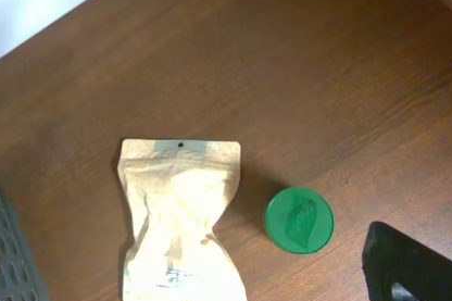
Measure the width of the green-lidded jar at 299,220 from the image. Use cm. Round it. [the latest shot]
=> ~7 cm
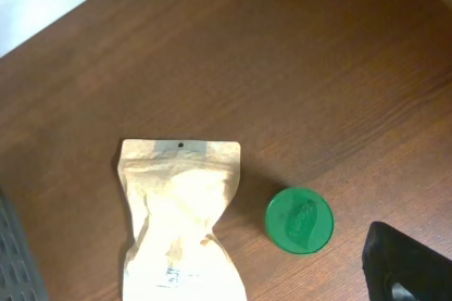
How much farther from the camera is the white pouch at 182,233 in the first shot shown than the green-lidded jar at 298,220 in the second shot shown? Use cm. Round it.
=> 6 cm
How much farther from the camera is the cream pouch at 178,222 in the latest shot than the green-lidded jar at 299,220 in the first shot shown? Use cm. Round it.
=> 6 cm
